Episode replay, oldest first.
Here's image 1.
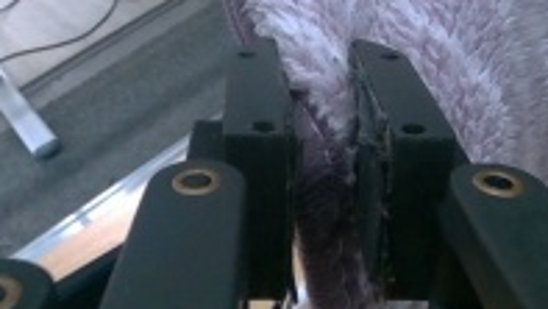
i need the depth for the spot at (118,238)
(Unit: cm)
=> 45.7
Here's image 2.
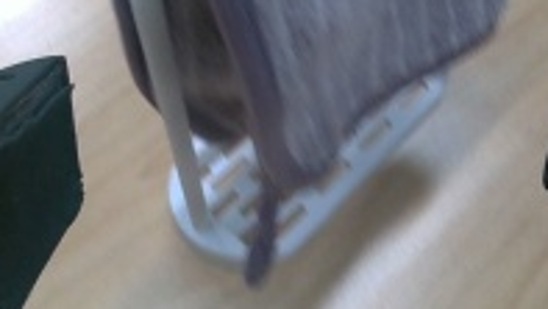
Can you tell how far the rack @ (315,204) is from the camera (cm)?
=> 27.7
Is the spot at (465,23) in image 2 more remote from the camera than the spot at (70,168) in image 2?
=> Yes.
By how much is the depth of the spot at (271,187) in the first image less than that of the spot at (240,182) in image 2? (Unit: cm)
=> 20.0
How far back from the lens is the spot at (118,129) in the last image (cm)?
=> 30.1
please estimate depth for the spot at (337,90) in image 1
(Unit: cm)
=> 9.9
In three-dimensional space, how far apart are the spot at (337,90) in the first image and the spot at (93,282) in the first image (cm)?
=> 4.9
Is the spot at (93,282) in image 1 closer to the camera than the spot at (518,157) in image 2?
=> Yes.
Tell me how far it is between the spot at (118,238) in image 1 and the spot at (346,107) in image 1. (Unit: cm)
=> 38.6
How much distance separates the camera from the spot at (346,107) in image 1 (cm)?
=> 9.9
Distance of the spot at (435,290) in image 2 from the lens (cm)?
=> 25.9
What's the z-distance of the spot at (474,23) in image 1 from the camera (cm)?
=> 13.7
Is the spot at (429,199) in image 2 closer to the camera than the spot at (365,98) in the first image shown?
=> No.
